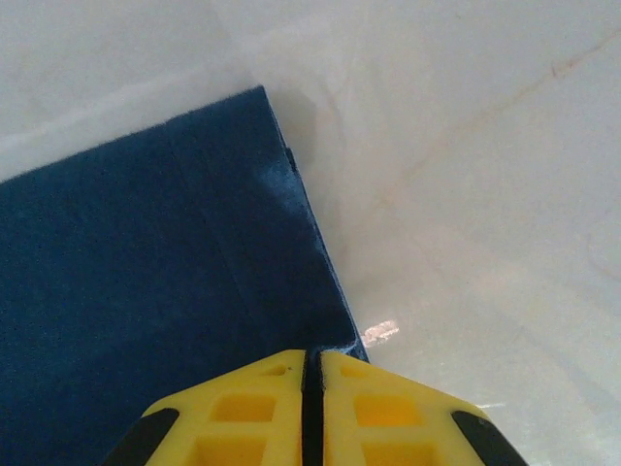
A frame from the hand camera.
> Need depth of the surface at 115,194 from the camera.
0.099 m
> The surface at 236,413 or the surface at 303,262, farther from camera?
The surface at 303,262
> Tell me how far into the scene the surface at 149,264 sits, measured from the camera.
0.104 m
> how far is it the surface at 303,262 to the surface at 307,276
0.004 m
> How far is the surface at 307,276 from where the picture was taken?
0.107 m
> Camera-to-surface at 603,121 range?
0.119 m
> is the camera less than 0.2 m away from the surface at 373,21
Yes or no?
Yes
